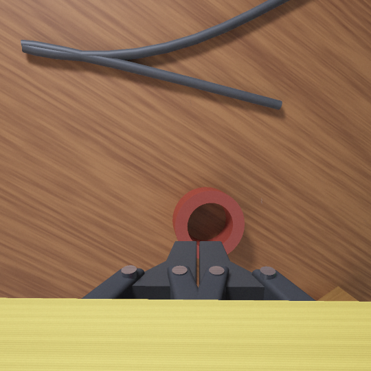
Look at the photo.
The z-distance from the camera to pixel column 174, row 74 is 21 cm.
In the real scene, pixel column 195, row 14 and pixel column 22, row 257 are separated by 21 cm, point to point.
Measured in 3D, the distance from pixel column 214, row 238 to pixel column 32, row 176 is 13 cm.
Pixel column 195, row 14 appears at a camera distance of 21 cm.
From the viewpoint of this photo, pixel column 214, row 238 is 23 cm away.
Pixel column 345, row 129 lies at roughly 24 cm from the camera.
